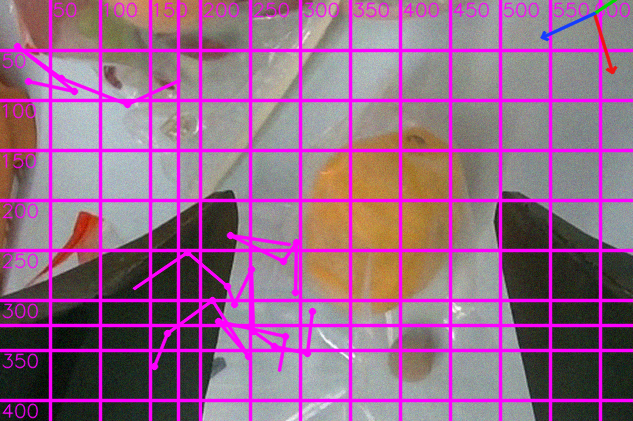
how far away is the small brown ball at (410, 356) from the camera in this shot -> 27.3 cm
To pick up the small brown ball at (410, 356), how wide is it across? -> 2.2 cm
